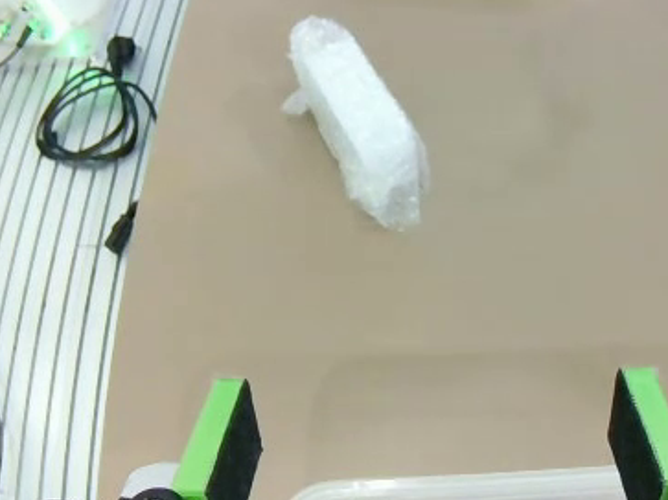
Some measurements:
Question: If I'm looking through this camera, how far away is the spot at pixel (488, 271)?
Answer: I'd estimate 21.5 inches.

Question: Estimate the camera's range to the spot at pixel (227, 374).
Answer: Its depth is about 21.2 inches.

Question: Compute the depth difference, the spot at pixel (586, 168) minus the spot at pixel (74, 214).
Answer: -8.4 inches.

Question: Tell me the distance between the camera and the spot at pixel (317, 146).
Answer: The depth is 24.5 inches.

